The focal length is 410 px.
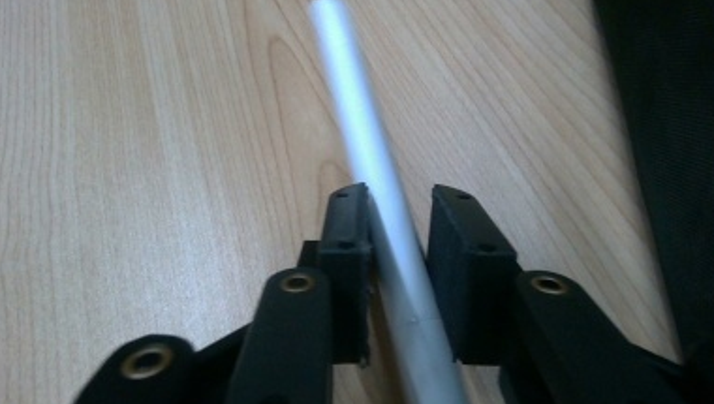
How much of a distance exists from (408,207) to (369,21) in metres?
0.091

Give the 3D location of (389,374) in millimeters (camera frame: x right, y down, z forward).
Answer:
(7, 36, 85)

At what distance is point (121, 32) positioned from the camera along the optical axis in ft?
0.502

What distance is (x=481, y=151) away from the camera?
0.128 meters

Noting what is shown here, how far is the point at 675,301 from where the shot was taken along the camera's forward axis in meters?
0.106

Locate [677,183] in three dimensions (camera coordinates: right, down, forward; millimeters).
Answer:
(90, -5, 114)

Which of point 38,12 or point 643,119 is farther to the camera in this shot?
point 38,12

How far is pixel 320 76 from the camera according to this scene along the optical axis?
14.3 centimetres

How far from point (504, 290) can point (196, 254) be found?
0.264 feet

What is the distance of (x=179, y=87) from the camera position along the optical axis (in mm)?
140

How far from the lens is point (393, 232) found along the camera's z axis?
0.312 ft

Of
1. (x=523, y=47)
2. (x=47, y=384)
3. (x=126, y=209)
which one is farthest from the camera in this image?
(x=523, y=47)

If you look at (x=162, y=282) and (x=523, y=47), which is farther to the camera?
(x=523, y=47)

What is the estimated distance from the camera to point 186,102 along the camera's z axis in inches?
5.40

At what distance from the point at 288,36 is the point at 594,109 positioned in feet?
0.365

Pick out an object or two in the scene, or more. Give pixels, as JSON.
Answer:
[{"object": "white pen", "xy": [374, 192]}]

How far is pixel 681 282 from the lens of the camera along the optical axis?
106 mm

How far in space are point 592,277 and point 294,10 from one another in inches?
5.48
